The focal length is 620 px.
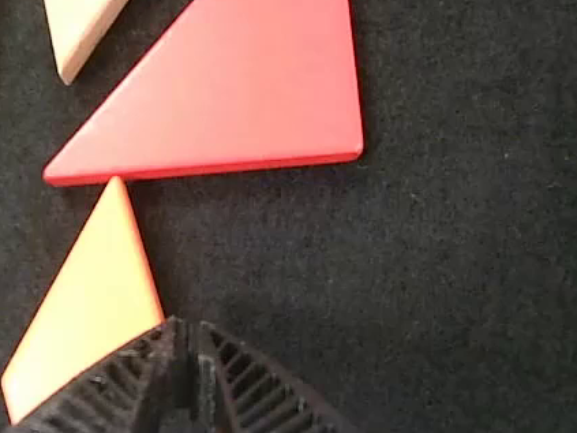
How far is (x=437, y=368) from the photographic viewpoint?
13.3cm

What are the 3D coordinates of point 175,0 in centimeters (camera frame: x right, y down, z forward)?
(-2.5, -4.8, 13.8)

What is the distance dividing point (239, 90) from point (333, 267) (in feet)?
0.137

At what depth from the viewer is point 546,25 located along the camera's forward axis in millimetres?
146

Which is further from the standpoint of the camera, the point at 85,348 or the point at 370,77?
the point at 370,77

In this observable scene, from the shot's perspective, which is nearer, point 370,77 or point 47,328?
point 47,328

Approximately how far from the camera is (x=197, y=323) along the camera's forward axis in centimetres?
12.8

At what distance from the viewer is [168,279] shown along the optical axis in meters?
0.130

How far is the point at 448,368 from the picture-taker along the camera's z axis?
0.436ft

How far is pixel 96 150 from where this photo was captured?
124 mm

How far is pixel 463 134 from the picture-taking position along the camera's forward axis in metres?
0.141

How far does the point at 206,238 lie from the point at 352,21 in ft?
0.190

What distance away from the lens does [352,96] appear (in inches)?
5.08

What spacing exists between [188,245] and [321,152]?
0.034 m

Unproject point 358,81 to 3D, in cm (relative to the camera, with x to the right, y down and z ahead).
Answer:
(1.5, -3.0, 14.0)

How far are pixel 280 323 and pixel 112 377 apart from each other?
40 mm

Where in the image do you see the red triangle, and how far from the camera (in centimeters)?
(238,75), 12.8 centimeters

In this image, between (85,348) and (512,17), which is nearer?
(85,348)
